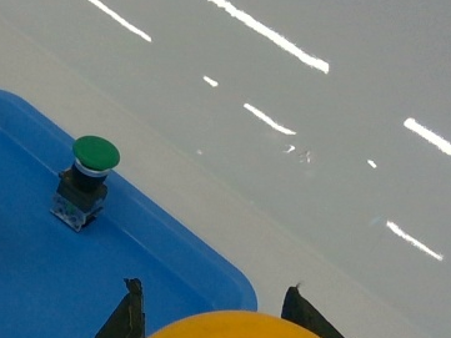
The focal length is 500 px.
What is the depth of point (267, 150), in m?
0.560
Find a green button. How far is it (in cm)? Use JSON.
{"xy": [96, 152], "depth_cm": 39.0}
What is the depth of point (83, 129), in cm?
54.6
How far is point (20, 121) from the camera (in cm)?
47.2
